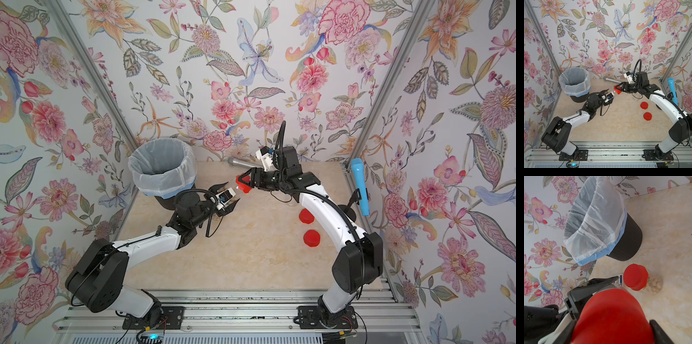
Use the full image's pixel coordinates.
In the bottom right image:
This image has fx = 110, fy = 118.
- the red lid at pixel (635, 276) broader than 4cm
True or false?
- true
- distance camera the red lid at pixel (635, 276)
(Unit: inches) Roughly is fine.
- around 12in
